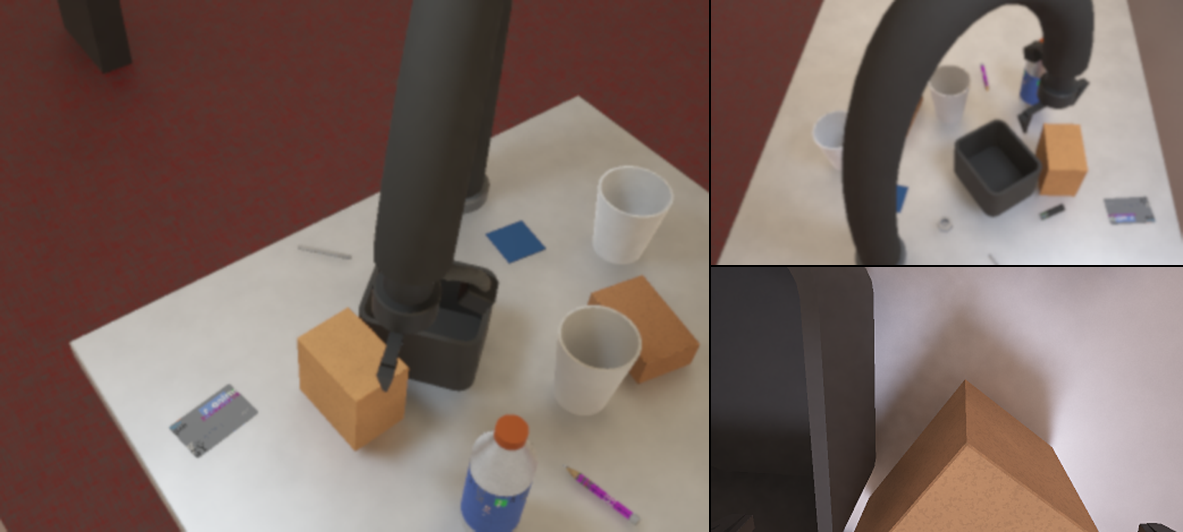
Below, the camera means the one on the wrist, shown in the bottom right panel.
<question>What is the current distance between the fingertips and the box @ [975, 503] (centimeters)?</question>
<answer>3.4 centimeters, roughly.</answer>
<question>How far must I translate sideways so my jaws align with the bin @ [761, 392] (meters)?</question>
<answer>Close to 0.111 meters to the left.</answer>
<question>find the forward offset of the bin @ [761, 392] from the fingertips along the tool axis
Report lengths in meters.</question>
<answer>About 0.130 meters, forward only.</answer>
